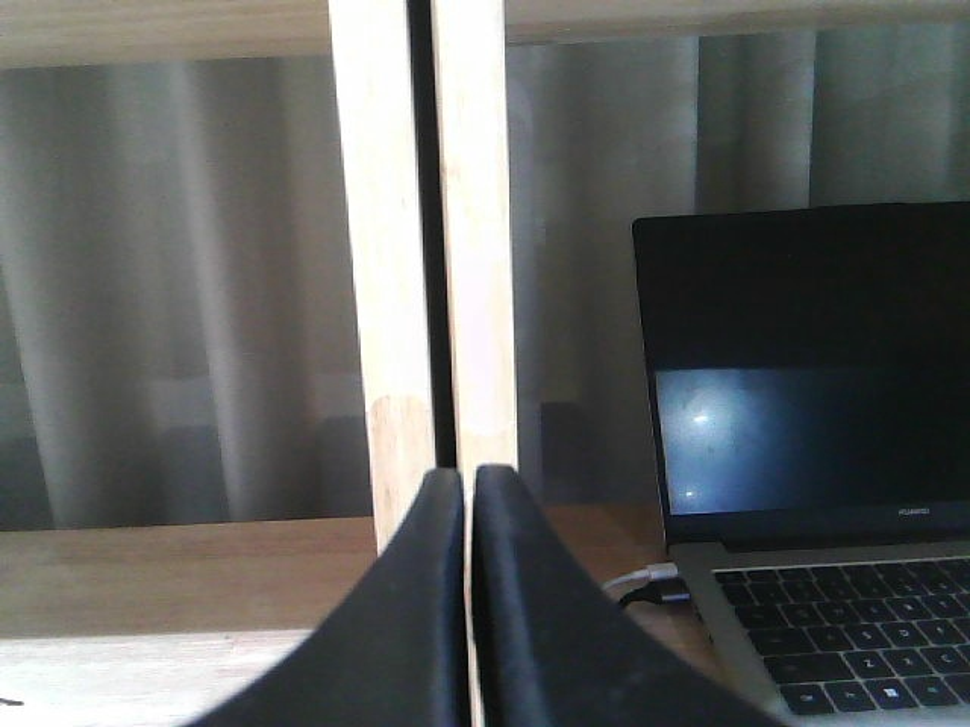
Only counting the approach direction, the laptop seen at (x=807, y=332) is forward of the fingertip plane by 34.0 centimeters.
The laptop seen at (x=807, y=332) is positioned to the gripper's right.
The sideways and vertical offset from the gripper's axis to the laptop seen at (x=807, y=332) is 22.3 centimeters right and 10.6 centimeters down.
